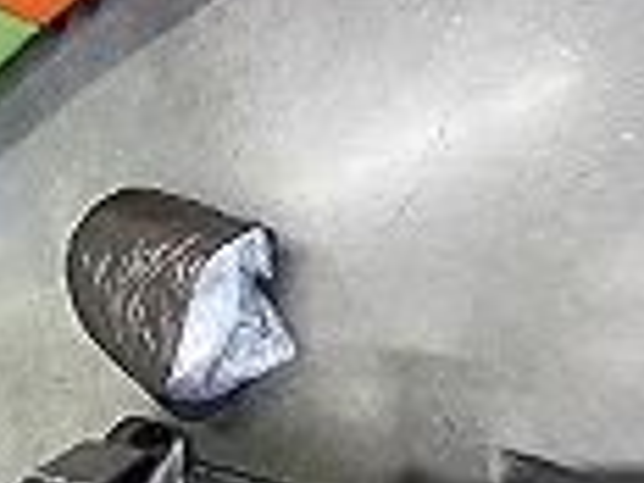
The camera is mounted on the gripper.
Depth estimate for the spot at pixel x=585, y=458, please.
Approx. 600 mm
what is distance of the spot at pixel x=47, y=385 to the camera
Approx. 1061 mm
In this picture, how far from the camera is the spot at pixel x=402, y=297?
Approx. 709 mm
